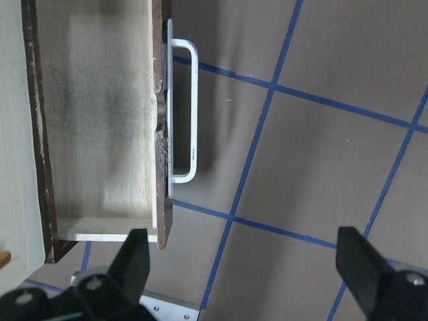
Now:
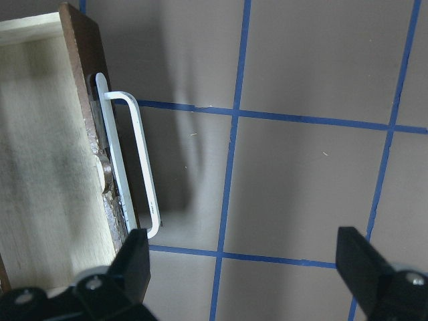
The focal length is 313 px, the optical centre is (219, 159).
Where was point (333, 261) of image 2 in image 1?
[333, 242]
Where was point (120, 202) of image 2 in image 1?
[167, 144]
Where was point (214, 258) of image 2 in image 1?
[225, 220]
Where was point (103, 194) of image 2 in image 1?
[156, 132]
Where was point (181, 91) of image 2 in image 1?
[226, 57]
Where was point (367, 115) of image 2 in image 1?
[393, 111]
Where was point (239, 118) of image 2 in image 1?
[275, 92]
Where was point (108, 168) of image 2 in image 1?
[162, 110]
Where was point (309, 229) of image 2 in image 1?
[318, 207]
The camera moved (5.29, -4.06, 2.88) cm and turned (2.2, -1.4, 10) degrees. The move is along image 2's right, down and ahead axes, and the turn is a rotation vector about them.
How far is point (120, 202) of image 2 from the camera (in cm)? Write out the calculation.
Match in image 1: (167, 144)
Lens distortion: small
Corrected for the turn = (167, 144) rotated by (-2.2, 1.4, -10) degrees = (174, 165)
Shift in x = 174 − 120 = 54 px
Pixels from centre = 174 − 219 = -45 px
Depth = (focal length × move right − pixels from centre × move ahead) ÷ shift = (313 × 5.29 − (-45) × 2.88) ÷ 54 = (1655.77 − (-129.6)) ÷ 54 = 1785.37 ÷ 54 = 33.1 cm
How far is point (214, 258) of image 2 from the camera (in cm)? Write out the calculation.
Match in image 1: (225, 220)
Lens distortion: small
Corrected for the turn = (225, 220) rotated by (-2.2, 1.4, -10) degrees = (244, 230)
Shift in x = 244 − 214 = 30 px
Pixels from centre = 244 − 219 = 25 px
Depth = (focal length × move right − pixels from centre × move ahead) ÷ shift = (313 × 5.29 − 25 × 2.88) ÷ 30 = (1655.77 − 72) ÷ 30 = 1583.77 ÷ 30 = 52.8 cm
